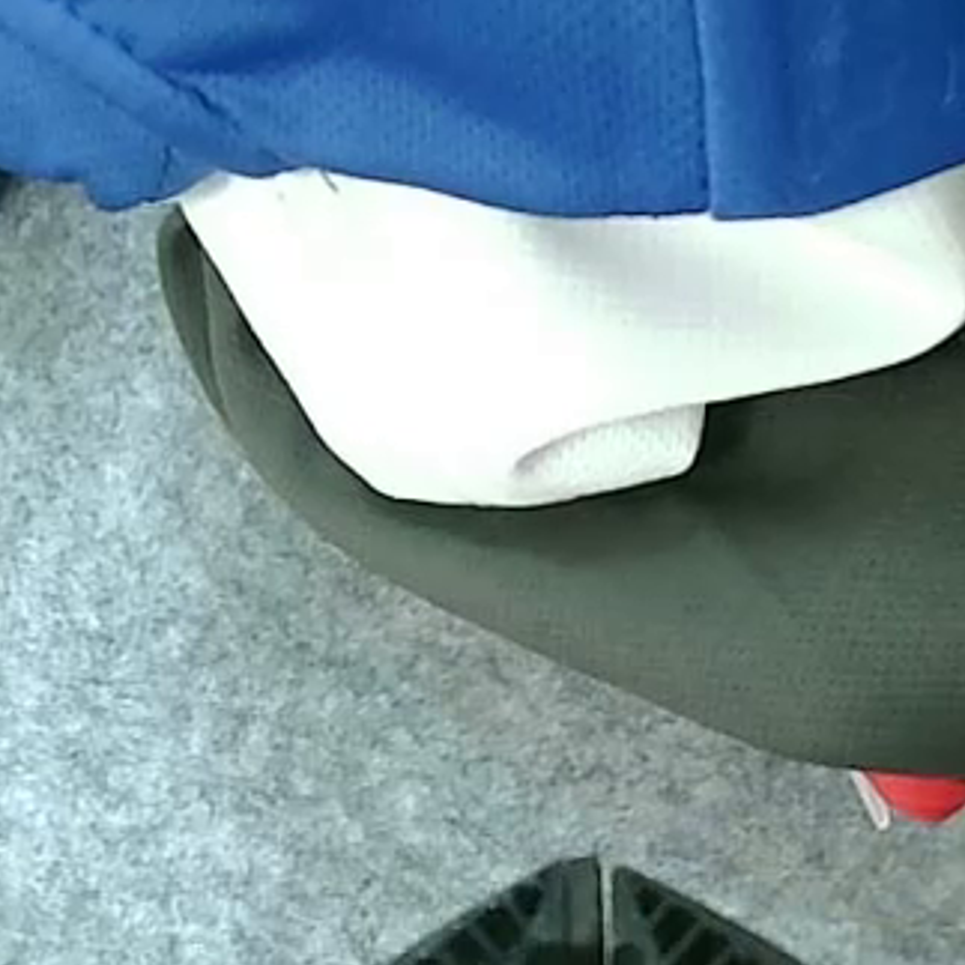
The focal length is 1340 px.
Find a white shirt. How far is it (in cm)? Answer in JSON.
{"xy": [596, 342], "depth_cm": 15.2}
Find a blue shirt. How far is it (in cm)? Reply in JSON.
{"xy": [625, 67], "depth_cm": 12.0}
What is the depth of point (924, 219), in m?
0.145
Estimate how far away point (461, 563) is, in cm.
17.3
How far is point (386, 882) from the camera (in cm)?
22.9
